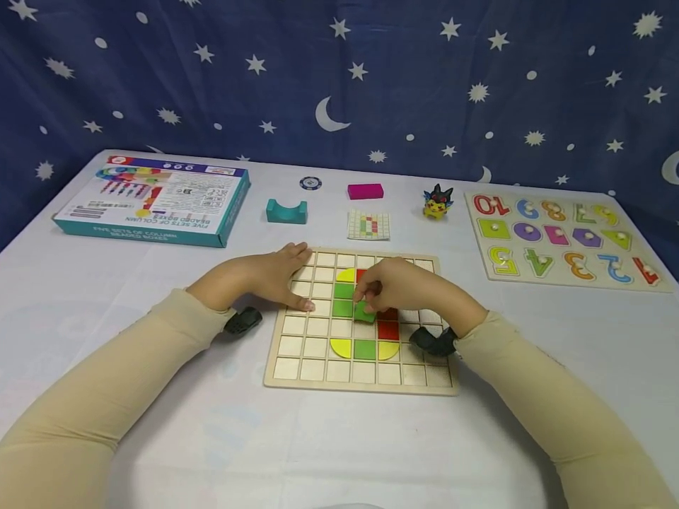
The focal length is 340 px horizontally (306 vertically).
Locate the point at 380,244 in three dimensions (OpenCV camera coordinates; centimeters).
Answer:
(6.5, -1.7, 53.1)

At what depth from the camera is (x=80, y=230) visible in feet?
1.614

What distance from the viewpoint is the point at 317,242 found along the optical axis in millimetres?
522

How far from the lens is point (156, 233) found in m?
0.489

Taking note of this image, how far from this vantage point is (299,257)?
0.477 metres

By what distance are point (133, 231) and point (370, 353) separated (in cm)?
37.4

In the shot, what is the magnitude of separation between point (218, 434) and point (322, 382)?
11.5 cm

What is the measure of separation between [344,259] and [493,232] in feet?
0.861

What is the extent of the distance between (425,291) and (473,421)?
0.556 feet

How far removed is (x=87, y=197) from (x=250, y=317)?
0.332 metres

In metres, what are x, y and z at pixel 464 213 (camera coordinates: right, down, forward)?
(0.223, -0.082, 0.591)

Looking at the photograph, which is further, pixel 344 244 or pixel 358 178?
pixel 358 178

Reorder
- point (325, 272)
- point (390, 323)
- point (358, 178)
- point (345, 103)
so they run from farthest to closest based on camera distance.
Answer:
point (358, 178) → point (345, 103) → point (325, 272) → point (390, 323)

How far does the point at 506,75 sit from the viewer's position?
49.7 cm

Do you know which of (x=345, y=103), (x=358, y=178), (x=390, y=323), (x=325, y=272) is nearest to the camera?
(x=390, y=323)

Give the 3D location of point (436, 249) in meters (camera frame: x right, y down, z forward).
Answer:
(0.153, -0.008, 0.527)

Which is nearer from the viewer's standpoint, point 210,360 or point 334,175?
point 210,360

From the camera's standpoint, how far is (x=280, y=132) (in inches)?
23.43

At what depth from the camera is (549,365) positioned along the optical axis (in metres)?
0.304

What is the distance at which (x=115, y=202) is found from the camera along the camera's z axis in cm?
50.7

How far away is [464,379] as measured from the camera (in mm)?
388

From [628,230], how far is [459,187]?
313mm

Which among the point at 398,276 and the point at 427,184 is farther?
the point at 427,184
